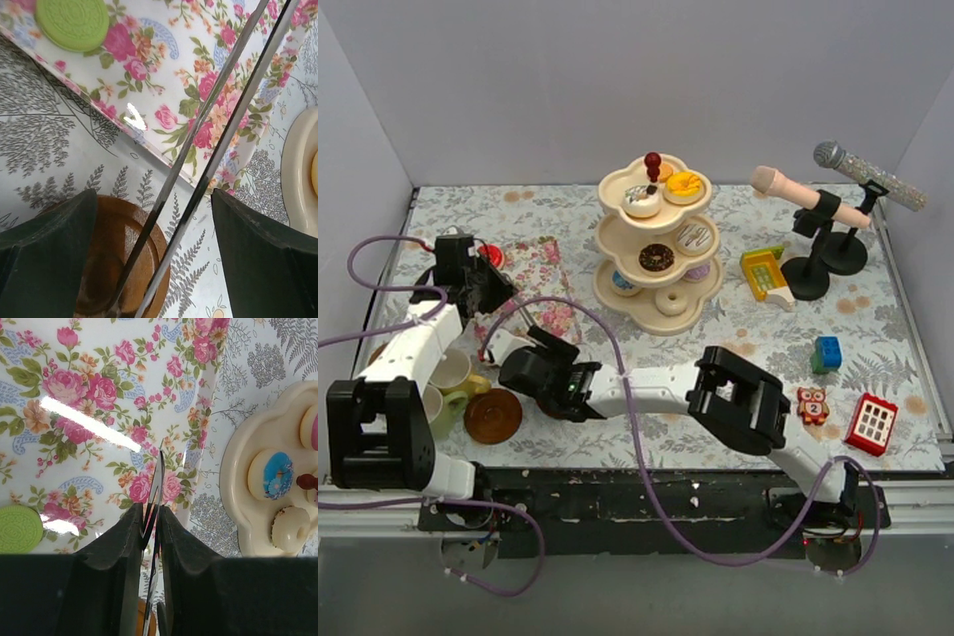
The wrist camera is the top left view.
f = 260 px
fingertip plane to the green biscuit at (x=72, y=23) (inches): 3.4
L/R of the green biscuit at (x=72, y=23) w.r.t. gripper: left
